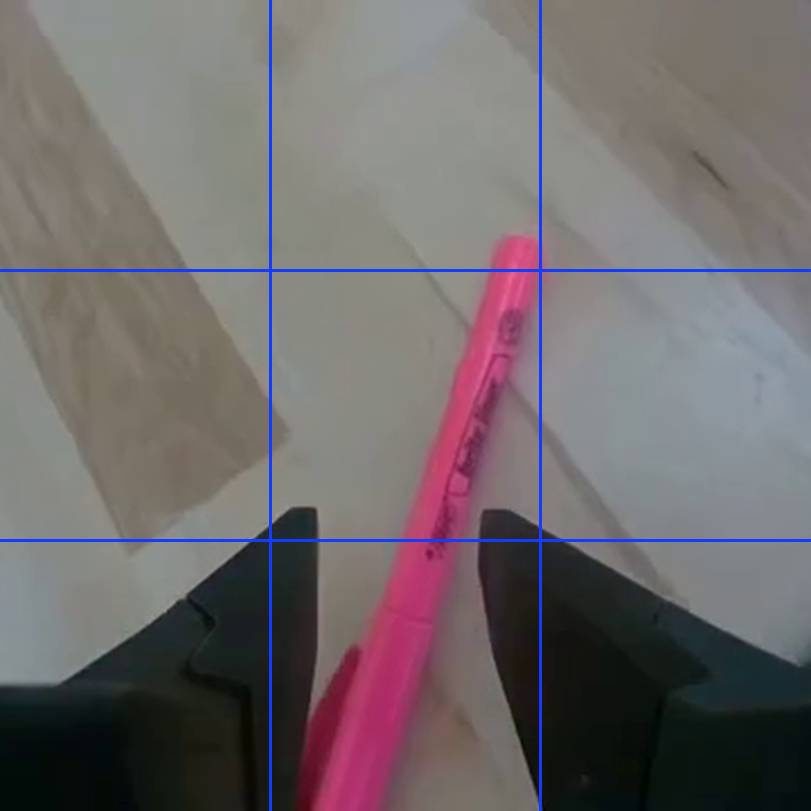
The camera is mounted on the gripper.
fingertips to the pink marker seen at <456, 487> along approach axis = 1 inch
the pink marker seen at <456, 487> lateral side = Right
